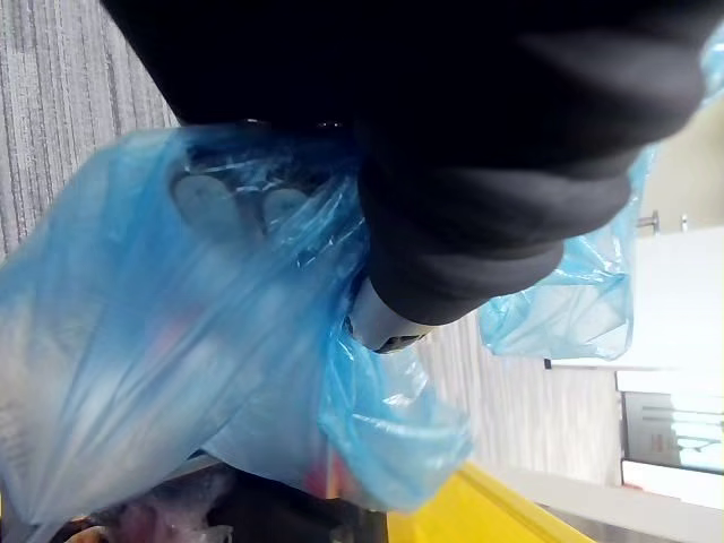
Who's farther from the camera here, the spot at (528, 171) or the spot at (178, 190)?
spot at (178, 190)
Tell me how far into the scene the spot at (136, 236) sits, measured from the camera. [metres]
0.116
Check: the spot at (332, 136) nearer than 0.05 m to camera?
no
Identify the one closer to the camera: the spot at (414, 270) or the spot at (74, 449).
spot at (414, 270)
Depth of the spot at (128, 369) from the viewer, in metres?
0.119
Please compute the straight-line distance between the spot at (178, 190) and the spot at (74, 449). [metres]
0.096
